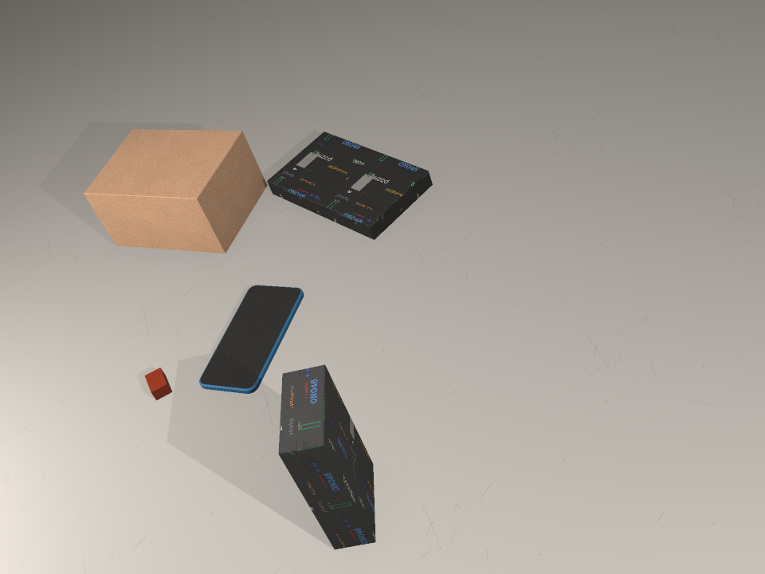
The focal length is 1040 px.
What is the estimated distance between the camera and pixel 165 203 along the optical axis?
4.233ft

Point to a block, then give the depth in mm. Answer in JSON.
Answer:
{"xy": [158, 383], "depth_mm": 1172}

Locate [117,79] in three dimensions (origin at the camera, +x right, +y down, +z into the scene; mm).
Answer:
(-438, -343, 1721)

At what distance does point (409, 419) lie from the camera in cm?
105.9

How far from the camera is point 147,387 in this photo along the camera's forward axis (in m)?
1.196

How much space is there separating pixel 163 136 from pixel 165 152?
3.8 centimetres

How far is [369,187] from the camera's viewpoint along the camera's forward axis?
1.299m

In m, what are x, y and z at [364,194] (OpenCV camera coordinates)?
(-0.022, -0.114, 1.292)

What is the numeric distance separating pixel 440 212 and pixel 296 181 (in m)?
0.204

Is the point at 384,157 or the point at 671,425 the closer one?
the point at 671,425

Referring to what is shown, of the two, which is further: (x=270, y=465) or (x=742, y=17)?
(x=742, y=17)

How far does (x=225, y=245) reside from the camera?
1.322m

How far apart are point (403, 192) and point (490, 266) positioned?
164 mm

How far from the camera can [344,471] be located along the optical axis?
911 millimetres

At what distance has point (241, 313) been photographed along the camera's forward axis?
122.6 cm

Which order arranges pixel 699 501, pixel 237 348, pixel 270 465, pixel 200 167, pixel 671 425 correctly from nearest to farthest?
pixel 699 501 → pixel 671 425 → pixel 270 465 → pixel 237 348 → pixel 200 167

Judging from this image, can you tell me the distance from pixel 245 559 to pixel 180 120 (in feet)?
2.605

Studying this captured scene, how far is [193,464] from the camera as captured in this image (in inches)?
43.16
